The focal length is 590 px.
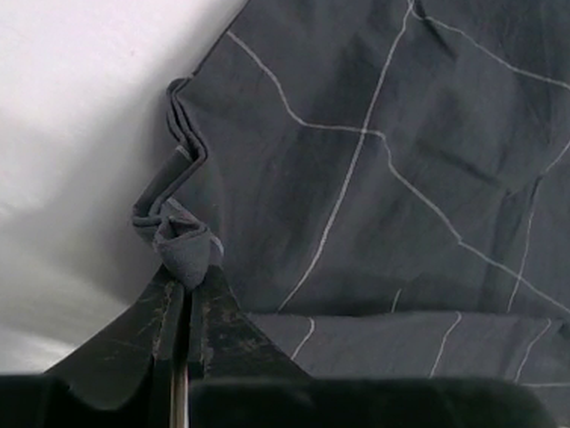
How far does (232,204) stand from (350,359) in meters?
0.084

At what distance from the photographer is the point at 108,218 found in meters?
0.187

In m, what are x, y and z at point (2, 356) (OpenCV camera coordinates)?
(-0.081, 0.041, 0.162)

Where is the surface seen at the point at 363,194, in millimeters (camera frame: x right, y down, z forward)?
(32, -8, 255)

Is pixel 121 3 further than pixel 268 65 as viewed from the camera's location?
No

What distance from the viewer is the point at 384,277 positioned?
0.882 ft

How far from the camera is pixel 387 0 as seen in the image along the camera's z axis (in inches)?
10.85

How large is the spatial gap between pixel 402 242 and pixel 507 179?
8.7cm

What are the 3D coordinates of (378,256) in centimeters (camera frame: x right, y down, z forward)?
(4.0, 1.9, 26.6)

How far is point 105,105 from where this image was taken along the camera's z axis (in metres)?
0.188

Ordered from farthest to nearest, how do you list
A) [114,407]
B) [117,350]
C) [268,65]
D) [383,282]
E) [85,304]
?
[383,282] → [268,65] → [85,304] → [117,350] → [114,407]

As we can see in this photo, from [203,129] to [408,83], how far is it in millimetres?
112

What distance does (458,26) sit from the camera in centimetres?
30.1

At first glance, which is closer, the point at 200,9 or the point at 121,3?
the point at 121,3

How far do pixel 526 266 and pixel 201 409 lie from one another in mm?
349

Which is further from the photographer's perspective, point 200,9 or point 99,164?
point 200,9

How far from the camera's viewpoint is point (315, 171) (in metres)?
0.240

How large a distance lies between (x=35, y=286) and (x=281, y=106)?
117mm

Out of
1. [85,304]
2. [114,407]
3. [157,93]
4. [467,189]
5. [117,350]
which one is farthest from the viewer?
[467,189]

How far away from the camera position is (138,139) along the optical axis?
0.643 feet

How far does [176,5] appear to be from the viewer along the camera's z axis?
20.9cm

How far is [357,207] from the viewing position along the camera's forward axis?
0.254m
